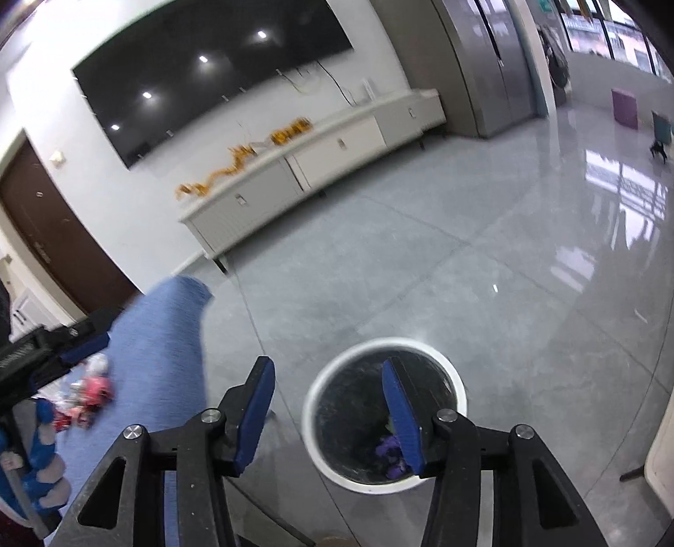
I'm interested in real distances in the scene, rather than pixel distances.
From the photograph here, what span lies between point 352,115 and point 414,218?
786 mm

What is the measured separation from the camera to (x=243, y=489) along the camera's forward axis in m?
0.542

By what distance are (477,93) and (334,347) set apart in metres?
1.753

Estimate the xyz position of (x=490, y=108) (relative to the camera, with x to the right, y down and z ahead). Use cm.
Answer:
(105.7, -116.0, 141.2)

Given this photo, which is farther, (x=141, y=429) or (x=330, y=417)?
(x=330, y=417)

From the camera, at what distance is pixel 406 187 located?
4.564ft

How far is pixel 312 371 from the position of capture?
0.780 metres

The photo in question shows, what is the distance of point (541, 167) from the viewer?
1104 millimetres

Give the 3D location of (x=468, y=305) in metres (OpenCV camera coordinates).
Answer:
(0.389, 0.088, 0.737)

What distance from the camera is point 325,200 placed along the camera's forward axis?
64.50 inches

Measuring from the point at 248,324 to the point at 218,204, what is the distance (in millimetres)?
662

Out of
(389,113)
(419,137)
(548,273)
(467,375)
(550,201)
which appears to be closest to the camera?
(467,375)

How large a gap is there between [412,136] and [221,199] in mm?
1262

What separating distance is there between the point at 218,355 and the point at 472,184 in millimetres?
1400

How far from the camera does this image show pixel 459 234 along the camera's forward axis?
970mm

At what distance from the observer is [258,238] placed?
161.8 centimetres

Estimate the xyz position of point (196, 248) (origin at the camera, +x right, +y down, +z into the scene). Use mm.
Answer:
(-916, -177, 1628)

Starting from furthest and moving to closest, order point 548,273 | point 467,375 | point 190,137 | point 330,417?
point 190,137 → point 548,273 → point 467,375 → point 330,417

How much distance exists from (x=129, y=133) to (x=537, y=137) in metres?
2.567

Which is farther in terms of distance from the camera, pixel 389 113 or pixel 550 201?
pixel 389 113

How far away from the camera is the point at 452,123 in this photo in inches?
65.27

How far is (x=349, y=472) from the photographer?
329 millimetres

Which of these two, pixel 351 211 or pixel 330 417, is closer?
pixel 330 417
